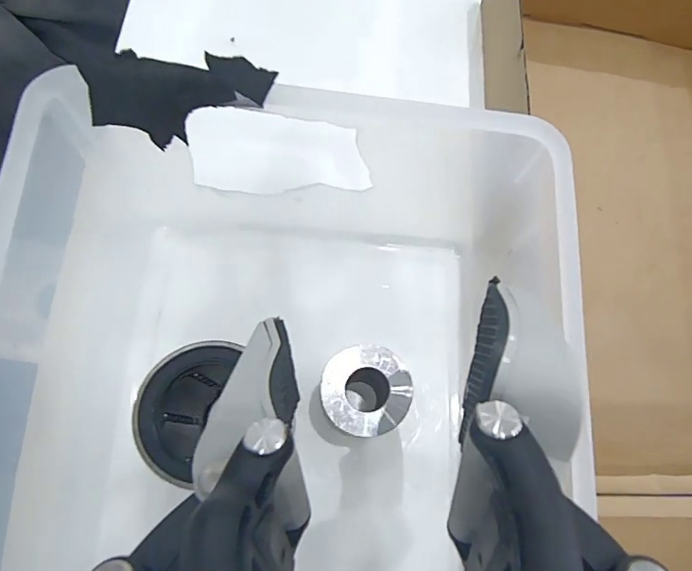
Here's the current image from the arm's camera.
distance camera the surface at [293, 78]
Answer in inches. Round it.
Looks like 12 in.
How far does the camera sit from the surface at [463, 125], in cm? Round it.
Approximately 17 cm.
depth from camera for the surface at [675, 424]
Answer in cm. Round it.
Maybe 23 cm.
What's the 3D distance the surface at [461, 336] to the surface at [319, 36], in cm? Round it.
Around 22 cm.
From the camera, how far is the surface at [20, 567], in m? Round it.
Estimated at 0.20 m.
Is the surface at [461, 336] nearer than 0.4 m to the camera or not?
Yes
